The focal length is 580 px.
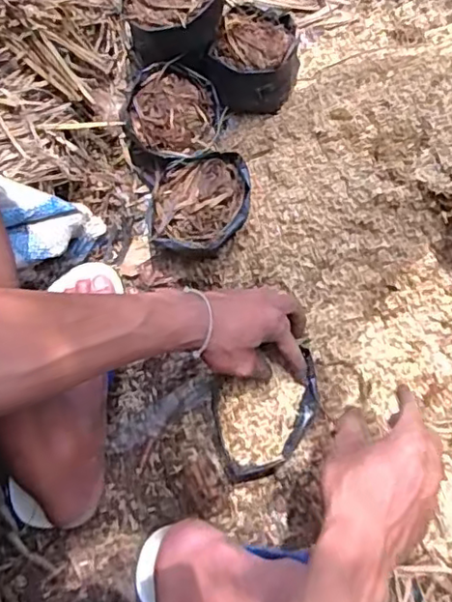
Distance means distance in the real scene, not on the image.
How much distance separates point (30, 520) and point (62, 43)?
0.49 m

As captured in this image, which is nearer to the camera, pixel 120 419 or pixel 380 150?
pixel 380 150

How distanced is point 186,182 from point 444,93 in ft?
0.98

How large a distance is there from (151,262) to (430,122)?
1.163 feet

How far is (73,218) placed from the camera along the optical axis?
644mm

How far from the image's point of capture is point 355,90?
0.65 m

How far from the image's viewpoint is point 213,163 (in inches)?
25.32

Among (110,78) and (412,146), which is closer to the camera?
(412,146)

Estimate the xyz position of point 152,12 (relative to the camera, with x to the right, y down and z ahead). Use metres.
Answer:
(-0.083, -0.326, 0.591)

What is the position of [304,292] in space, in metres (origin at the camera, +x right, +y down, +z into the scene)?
(0.089, -0.018, 0.683)

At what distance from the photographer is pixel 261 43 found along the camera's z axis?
644mm

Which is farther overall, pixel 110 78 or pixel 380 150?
pixel 110 78

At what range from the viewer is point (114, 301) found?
491 mm

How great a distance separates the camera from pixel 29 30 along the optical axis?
22.07 inches

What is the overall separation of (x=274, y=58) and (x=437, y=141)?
204mm

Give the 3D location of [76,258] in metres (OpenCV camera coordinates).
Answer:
(-0.177, -0.056, 0.693)

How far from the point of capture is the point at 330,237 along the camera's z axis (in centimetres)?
65.6

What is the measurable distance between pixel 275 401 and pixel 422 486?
7.10 inches

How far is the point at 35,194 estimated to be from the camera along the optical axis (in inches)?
24.30

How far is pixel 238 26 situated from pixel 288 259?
288 millimetres

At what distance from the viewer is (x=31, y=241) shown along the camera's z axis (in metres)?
0.63
